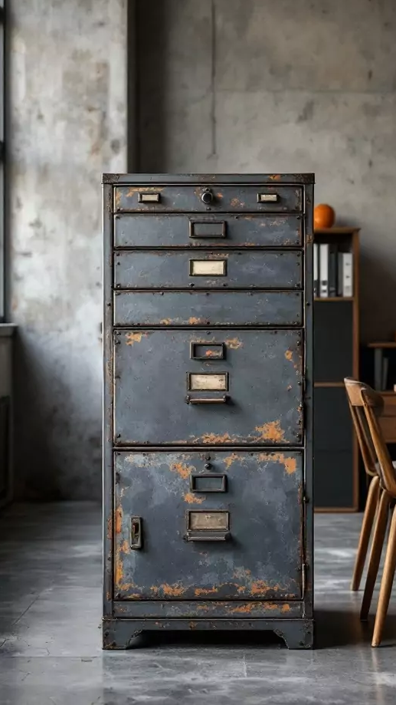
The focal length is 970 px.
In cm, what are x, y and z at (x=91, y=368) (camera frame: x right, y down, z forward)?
(-67, 10, 607)

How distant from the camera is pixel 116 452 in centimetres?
311

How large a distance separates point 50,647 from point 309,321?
4.40 feet

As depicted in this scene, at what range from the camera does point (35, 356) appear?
610cm

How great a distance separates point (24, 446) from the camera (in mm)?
6102

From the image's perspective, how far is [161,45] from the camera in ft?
21.1

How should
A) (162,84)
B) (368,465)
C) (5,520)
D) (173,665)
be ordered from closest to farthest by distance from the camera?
1. (173,665)
2. (368,465)
3. (5,520)
4. (162,84)

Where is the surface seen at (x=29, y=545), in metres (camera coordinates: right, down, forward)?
(-0.83, 0.95, 4.80)

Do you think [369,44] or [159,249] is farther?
[369,44]

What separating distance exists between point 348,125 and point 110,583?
4144 mm

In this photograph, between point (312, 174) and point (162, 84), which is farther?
point (162, 84)

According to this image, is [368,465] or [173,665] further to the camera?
[368,465]

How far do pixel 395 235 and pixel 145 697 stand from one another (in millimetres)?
4328

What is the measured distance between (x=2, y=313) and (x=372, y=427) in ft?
11.5

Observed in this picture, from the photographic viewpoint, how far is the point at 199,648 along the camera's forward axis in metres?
3.13

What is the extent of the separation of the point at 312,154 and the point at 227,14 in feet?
3.54

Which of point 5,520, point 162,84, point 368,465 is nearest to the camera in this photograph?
point 368,465

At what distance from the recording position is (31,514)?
568 cm

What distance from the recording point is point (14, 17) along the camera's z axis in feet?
20.0

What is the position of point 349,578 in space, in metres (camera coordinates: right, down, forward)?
(0.64, 0.96, 4.10)

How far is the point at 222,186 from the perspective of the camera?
3.08 metres

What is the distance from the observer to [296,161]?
6.37 m

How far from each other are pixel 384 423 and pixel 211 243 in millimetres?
3099
